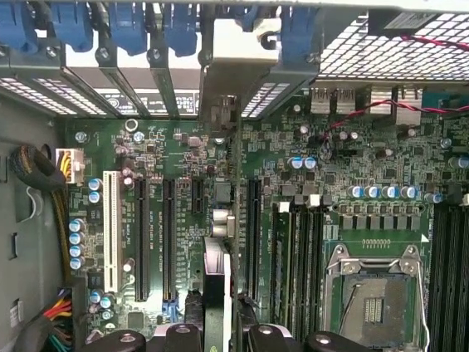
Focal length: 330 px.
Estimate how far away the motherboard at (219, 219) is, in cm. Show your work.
Physical size ≈ 27.4 cm
Edges: (70, 205), (432, 239)
Size in the image = √((432 - 70)² + (239 - 205)²) = 364 px
Distance from the camera = focal length × physical size / size in the image = 330 × 27.4 / 364 = 24.8 cm
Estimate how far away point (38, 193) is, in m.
0.200
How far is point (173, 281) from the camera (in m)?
0.242
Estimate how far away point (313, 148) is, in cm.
24.1
